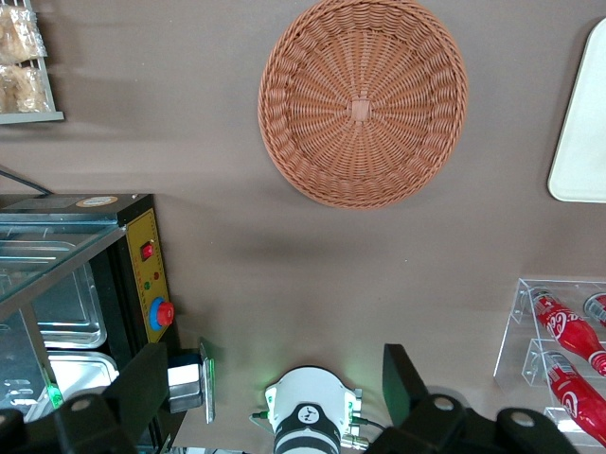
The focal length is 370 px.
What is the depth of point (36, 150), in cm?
62.6
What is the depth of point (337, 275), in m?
0.67
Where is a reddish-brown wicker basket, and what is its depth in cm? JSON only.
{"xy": [363, 92], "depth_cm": 54.7}
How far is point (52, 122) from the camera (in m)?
0.61
